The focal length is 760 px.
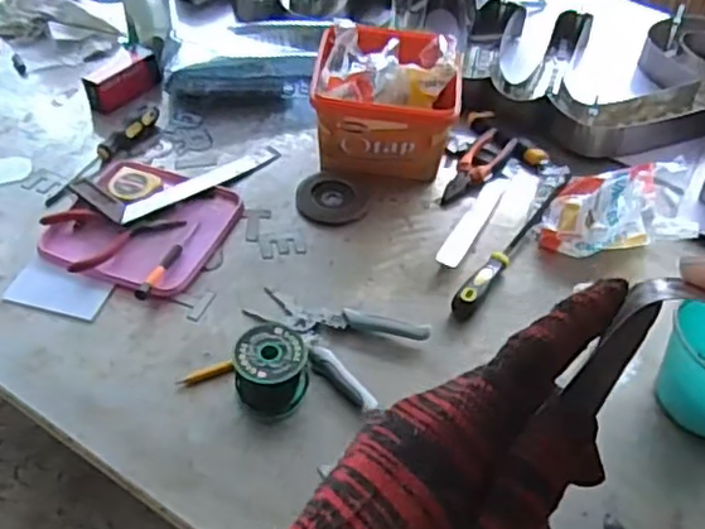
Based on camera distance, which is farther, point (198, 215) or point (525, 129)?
point (525, 129)

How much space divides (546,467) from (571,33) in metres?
1.124

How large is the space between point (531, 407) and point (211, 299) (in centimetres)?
65.4

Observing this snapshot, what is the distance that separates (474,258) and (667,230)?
27.3 cm

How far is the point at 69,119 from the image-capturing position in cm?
109.7

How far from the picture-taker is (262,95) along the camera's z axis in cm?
116.1

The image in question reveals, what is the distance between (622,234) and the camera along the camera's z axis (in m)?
0.905

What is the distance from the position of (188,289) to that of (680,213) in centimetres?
64.9

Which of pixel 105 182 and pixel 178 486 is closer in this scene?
pixel 178 486

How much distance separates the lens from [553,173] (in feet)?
3.437

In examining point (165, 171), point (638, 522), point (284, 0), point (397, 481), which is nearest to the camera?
point (397, 481)

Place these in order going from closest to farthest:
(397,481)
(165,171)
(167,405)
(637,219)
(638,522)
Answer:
(397,481) → (638,522) → (167,405) → (637,219) → (165,171)

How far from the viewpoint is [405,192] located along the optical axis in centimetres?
100.9

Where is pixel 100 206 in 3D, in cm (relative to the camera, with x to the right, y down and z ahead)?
(-30.3, -7.0, 94.1)

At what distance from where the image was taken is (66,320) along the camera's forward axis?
848mm

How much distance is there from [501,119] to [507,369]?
898mm

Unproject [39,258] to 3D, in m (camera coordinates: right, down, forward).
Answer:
(-0.359, -0.008, 0.906)

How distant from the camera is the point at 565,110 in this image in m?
1.110

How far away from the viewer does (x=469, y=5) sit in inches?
49.95

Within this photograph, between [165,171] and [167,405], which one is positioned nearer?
[167,405]

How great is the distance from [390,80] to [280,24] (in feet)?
0.945

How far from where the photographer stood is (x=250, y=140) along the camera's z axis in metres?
1.084

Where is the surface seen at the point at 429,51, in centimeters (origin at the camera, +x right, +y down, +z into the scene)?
(10.5, -29.0, 102.9)
